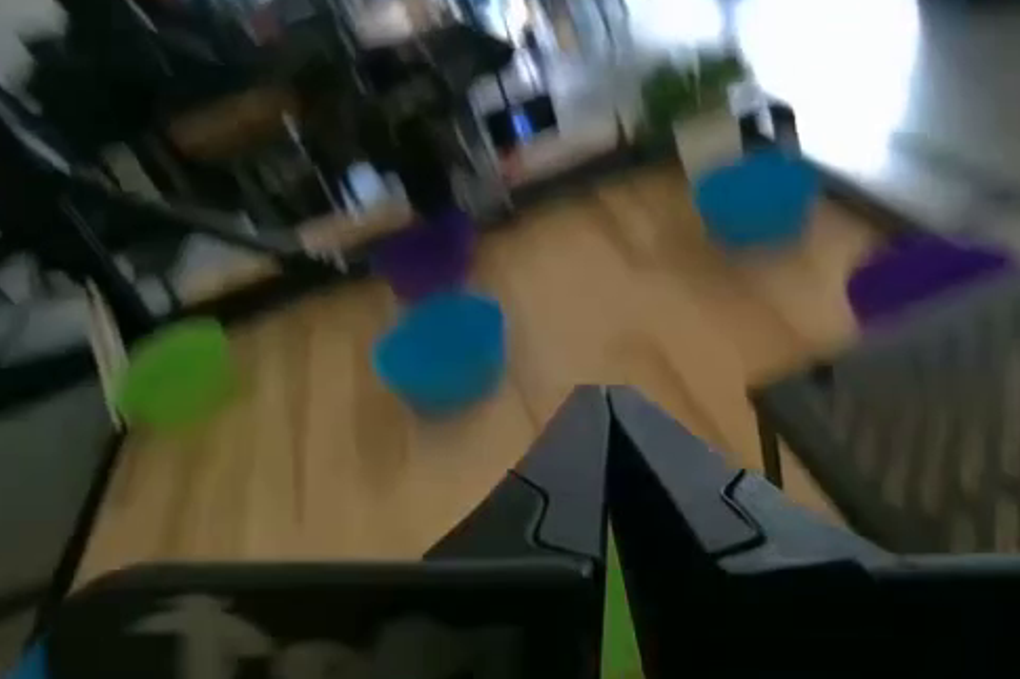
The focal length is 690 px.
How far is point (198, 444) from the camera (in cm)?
62.1
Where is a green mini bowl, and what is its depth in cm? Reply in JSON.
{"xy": [175, 381], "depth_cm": 64.2}
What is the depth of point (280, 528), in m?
0.511
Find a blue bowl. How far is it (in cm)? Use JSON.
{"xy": [442, 350], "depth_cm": 60.2}
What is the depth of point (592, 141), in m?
0.878
